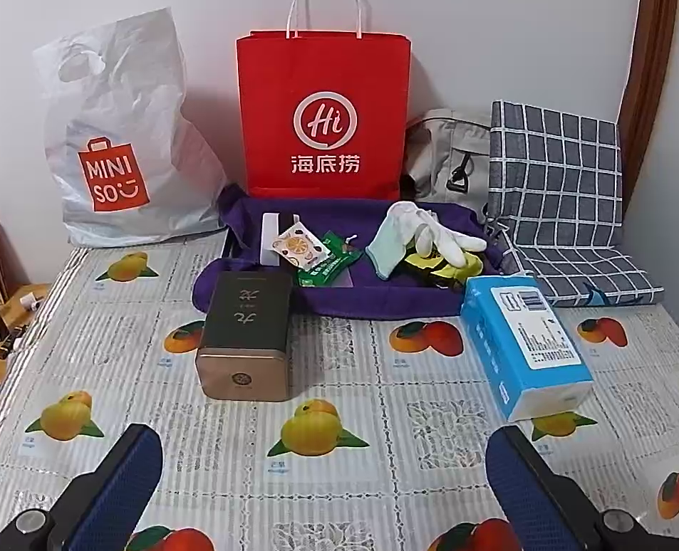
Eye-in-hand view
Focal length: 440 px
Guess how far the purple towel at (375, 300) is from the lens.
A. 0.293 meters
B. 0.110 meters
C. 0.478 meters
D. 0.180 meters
C. 0.478 meters
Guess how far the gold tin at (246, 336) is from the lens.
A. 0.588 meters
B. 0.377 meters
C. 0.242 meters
B. 0.377 meters
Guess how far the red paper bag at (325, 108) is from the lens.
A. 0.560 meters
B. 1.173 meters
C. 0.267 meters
A. 0.560 meters
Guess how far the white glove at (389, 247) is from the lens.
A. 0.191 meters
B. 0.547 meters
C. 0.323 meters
B. 0.547 meters
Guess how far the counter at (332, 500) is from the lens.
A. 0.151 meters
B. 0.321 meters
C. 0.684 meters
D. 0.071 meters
B. 0.321 meters
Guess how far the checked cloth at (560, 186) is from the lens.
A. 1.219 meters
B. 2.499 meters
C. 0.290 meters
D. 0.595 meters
D. 0.595 meters
